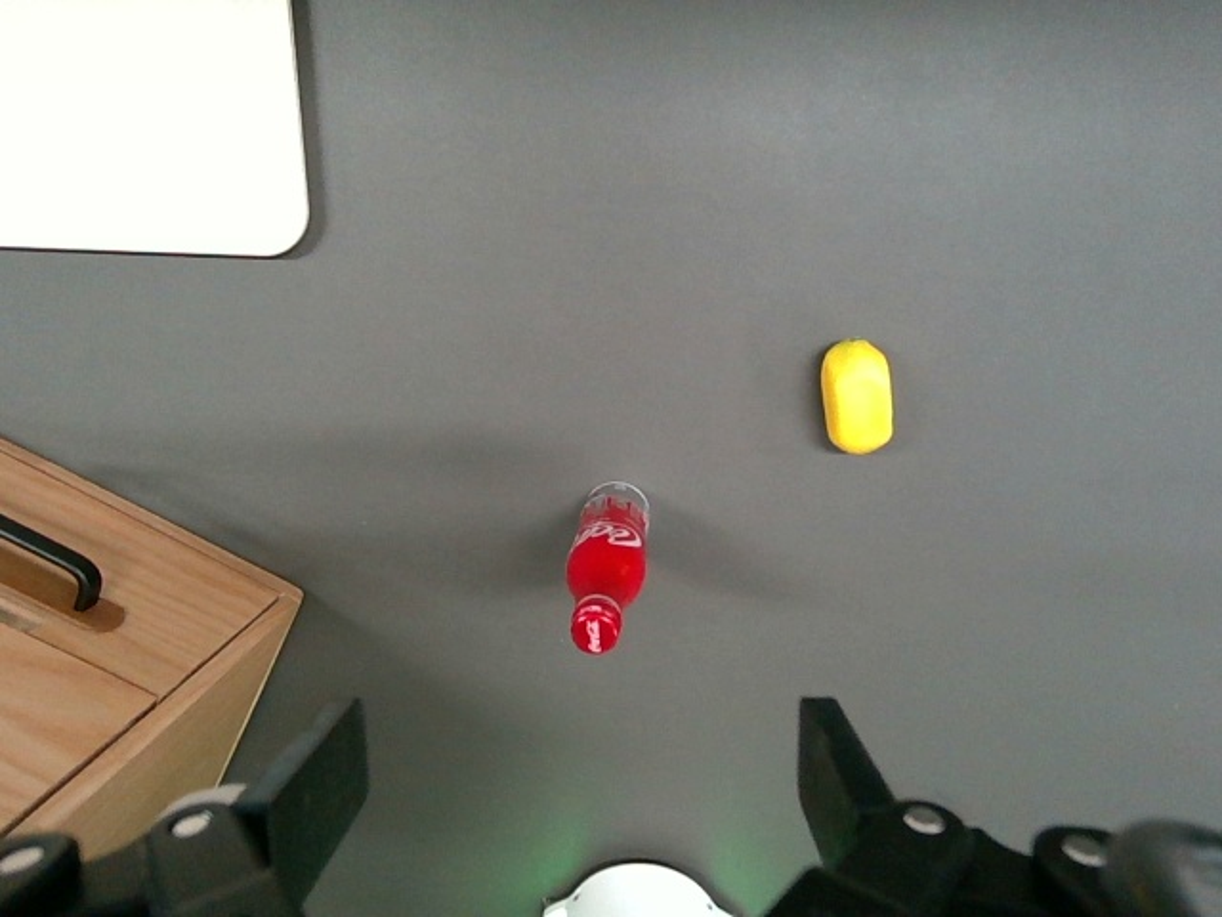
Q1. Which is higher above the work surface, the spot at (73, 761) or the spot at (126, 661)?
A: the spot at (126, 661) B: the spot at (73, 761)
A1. B: the spot at (73, 761)

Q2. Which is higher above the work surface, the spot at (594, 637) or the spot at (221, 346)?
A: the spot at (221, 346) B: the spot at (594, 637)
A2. B: the spot at (594, 637)

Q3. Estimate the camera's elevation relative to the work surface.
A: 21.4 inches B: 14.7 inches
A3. A: 21.4 inches

